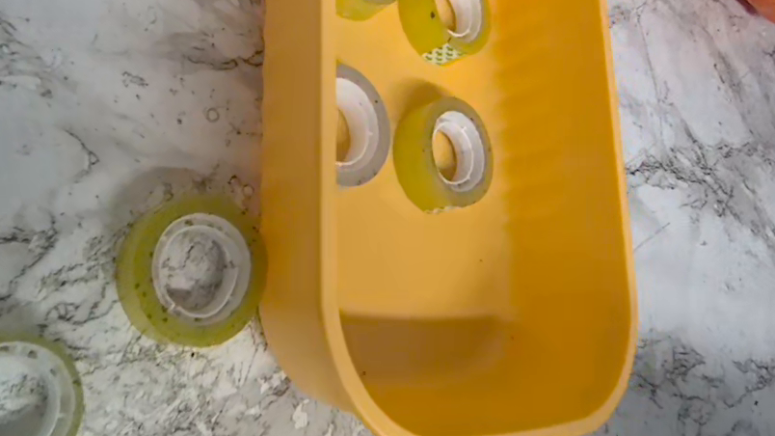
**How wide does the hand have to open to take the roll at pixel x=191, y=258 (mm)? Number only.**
48

